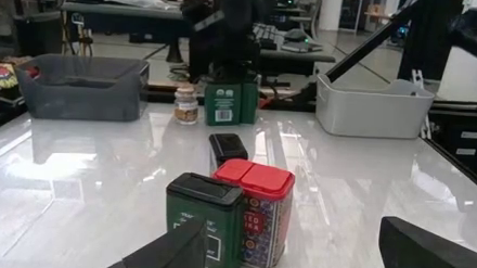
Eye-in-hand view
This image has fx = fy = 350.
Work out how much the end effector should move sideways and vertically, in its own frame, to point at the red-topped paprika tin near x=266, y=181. left by 8 mm, then down by 53 mm
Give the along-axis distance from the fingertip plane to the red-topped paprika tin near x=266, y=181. 172 mm
